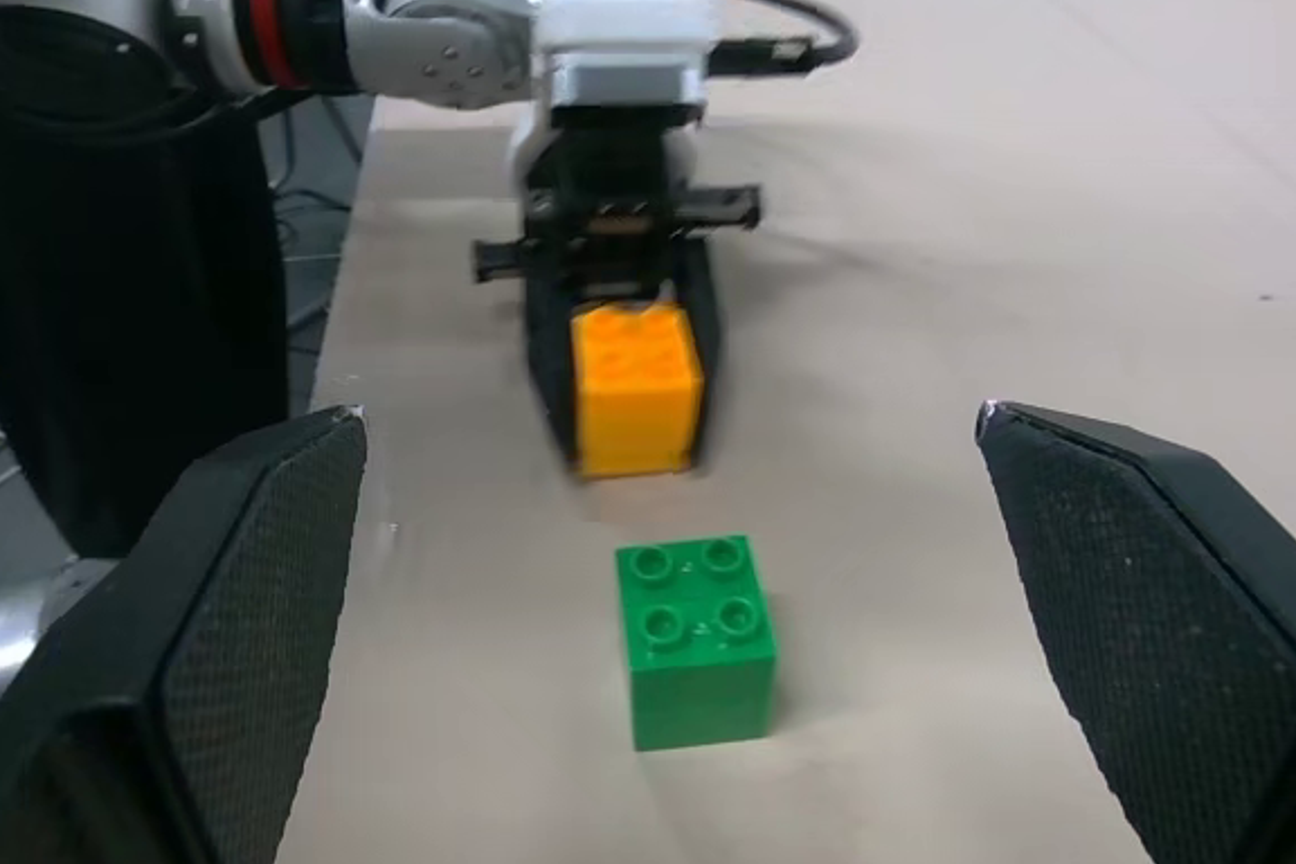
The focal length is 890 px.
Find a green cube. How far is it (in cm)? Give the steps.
Location: (694, 601)
Opposite edges: (690, 543), (709, 742)
Span in the image = √((709 - 690)² + (742 - 543)²) = 200 px
Real span ≈ 4.4 cm
Depth = focal length × real span / span in the image = 890 × 4.4 / 200 = 19.6 cm
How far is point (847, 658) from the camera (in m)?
0.209
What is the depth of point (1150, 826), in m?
0.072
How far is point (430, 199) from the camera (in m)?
0.379
